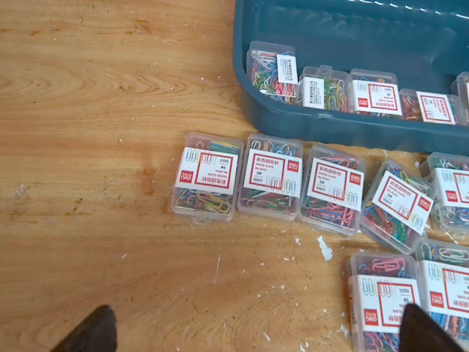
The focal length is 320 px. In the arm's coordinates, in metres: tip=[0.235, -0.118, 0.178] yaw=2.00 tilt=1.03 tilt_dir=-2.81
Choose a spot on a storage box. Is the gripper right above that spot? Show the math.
Storage box: pixel (410, 144)
Spot straight below the gripper: (222, 338)
Offset right in the image ≈ 0.162 m
Offset up in the image ≈ 0.142 m
Image right, in the arm's axes = (cos(yaw), sin(yaw)) = (cos(2.00), sin(2.00)) = (-0.416, 0.909)
Image up, in the arm's axes = (-sin(yaw), cos(yaw)) = (-0.909, -0.416)
Move = offset right * image right + offset up * image up = 0.162 * (-0.416, 0.909) + 0.142 * (-0.909, -0.416) = (-0.196, 0.088) m
Goal = tip + move = (0.235, -0.118) + (-0.196, 0.088) = (0.039, -0.030) m
Distance to move = sqrt((-0.196)^2 + 0.088^2) = 0.215 m
Lined up (within 0.02 m)? 0.215 >= 0.02, so no
